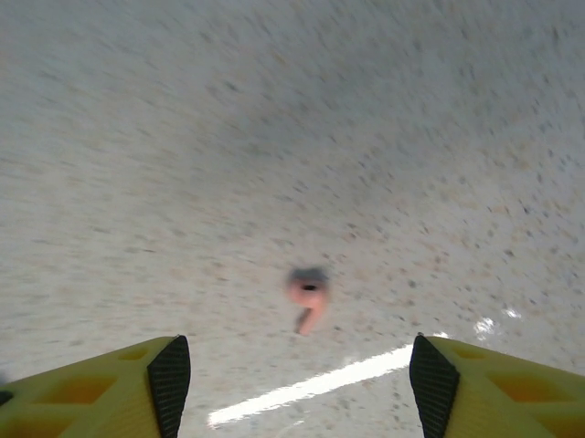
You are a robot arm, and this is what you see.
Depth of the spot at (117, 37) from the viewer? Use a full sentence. From the viewpoint of this photo, the spot at (117, 37) is 0.202 meters away.
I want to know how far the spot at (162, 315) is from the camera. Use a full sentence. The camera sees the spot at (162, 315) at a depth of 0.209 meters.
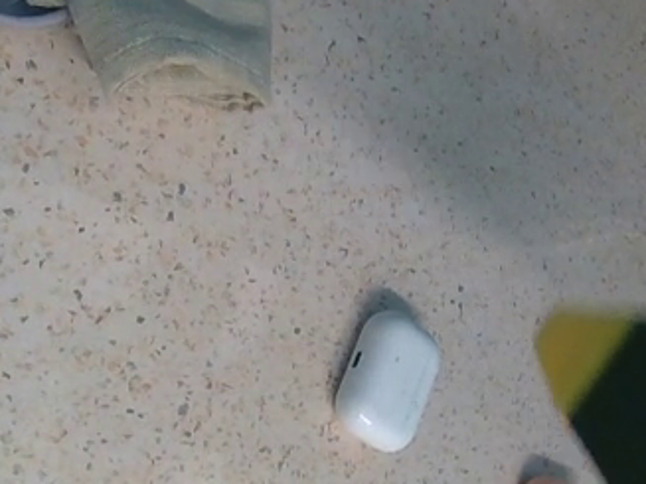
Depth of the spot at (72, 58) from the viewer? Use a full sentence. From the viewpoint of this photo, the spot at (72, 58) is 0.267 meters away.
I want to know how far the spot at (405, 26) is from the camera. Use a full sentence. The camera sees the spot at (405, 26) at a depth of 0.381 meters.
